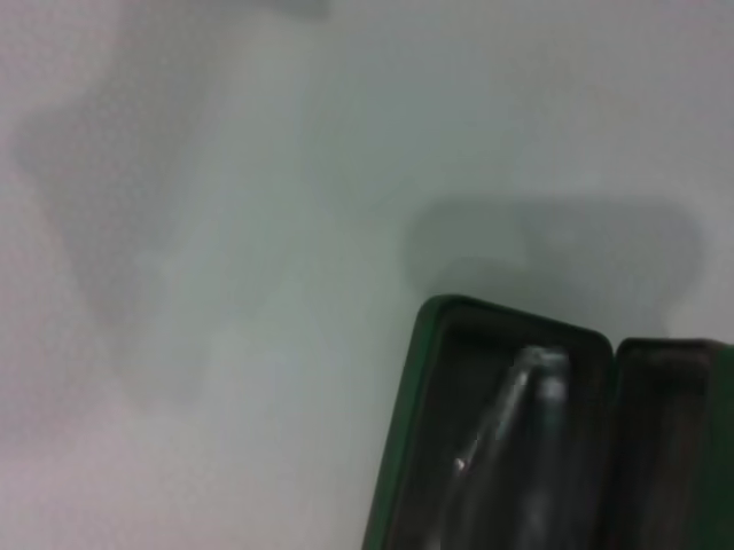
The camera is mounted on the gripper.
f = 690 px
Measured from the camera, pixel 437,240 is 231 mm away.
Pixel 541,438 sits 227 mm from the camera.
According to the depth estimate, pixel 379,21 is 227 mm from the camera.
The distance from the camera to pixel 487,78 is 237 mm.
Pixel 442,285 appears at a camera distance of 231 mm.
